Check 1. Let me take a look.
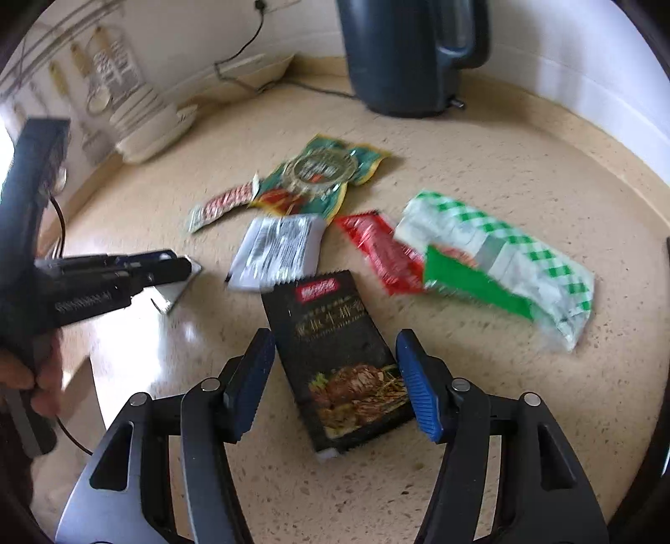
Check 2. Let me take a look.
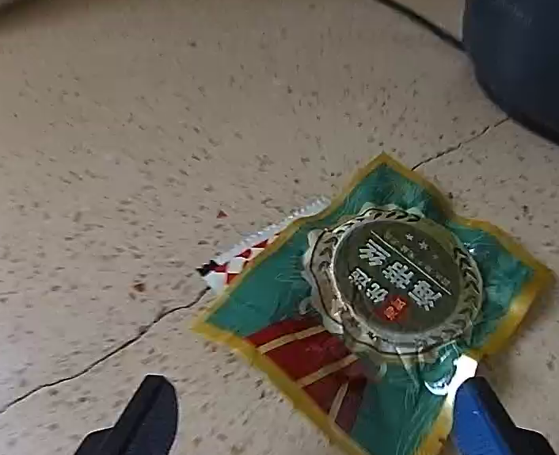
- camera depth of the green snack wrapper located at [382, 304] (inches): 6.5
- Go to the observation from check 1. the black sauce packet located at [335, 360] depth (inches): 4.5
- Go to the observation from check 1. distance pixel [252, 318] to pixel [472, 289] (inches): 5.1
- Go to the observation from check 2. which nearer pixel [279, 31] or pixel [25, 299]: pixel [25, 299]
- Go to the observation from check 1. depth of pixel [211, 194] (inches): 9.6
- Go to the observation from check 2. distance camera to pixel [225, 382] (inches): 6.0
